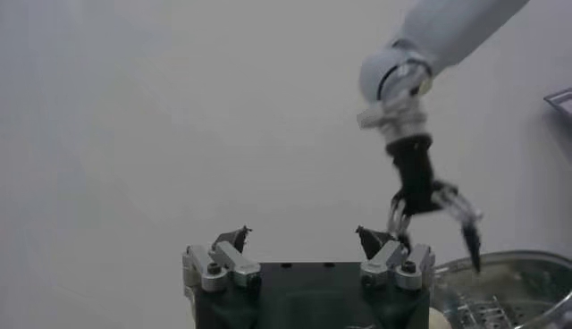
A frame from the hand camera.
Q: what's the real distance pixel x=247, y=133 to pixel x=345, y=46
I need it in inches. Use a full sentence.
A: The distance from pixel x=247, y=133 to pixel x=345, y=46 is 14.9 inches.
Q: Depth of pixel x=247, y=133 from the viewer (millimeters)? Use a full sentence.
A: In camera coordinates, pixel x=247, y=133 has a depth of 755 millimeters.
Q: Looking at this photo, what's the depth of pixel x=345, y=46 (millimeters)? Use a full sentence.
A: Pixel x=345, y=46 is at a depth of 831 millimeters.
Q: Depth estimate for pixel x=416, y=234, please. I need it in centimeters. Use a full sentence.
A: The range from the camera to pixel x=416, y=234 is 75.0 centimeters.
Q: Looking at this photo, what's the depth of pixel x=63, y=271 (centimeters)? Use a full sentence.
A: The distance between the lens and pixel x=63, y=271 is 65.4 centimeters.
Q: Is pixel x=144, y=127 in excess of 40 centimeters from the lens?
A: Yes
